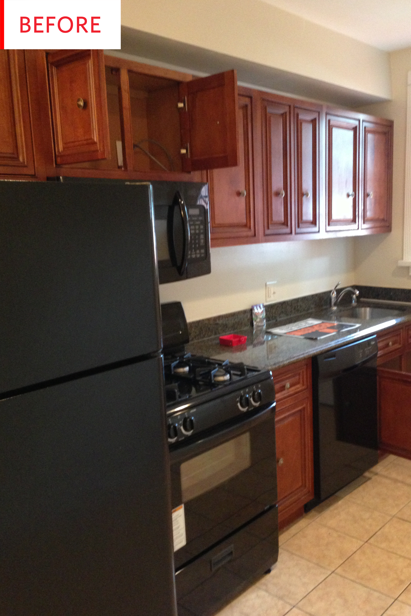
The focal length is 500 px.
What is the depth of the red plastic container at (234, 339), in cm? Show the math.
Edges: (219, 340), (246, 340)
Real size ≈ 14.6 cm
Size in pixels = 246 - 219 = 27 px
Distance = focal length · real size / size in pixels = 500 · 14.6 / 27 = 270.4 cm
